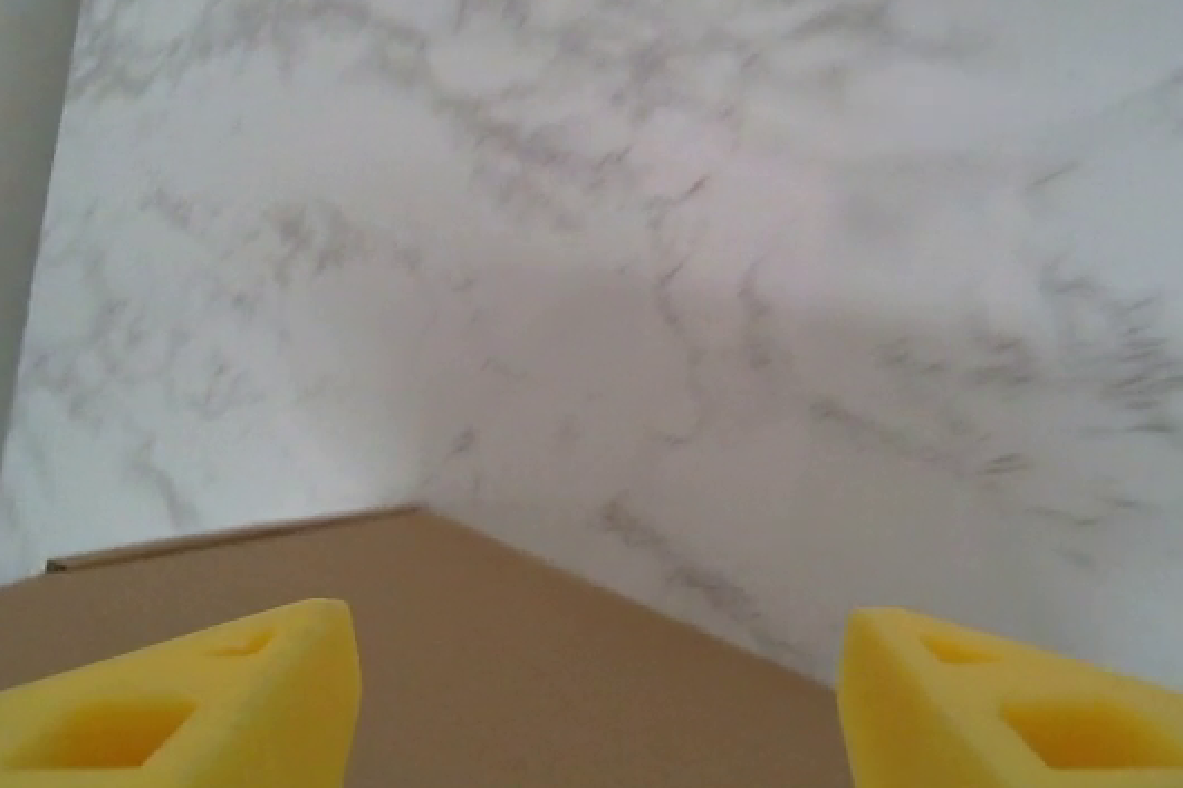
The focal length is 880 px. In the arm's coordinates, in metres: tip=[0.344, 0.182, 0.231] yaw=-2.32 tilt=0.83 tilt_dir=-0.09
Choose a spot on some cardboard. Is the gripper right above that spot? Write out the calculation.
Cardboard: at (536, 704)
Spot straight below the gripper: (994, 535)
Offset right in the image ≈ -0.105 m
Offset up in the image ≈ -0.044 m
Image right, in the arm's axes = (cos(yaw), sin(yaw)) = (cos(-2.32), sin(-2.32)) = (-0.681, -0.732)
Image up, in the arm's axes = (-sin(yaw), cos(yaw)) = (0.732, -0.681)
Move = offset right × image right + offset up × image up = -0.105 × (-0.681, -0.732) + (-0.044) × (0.732, -0.681) = (0.039, 0.107) m
Target = tip + move = (0.344, 0.182) + (0.039, 0.107) = (0.383, 0.289) m
Distance to move = √(0.039² + 0.107²) = 0.114 m
Lined up (within 0.02 m)? 0.114 ≥ 0.02, so no
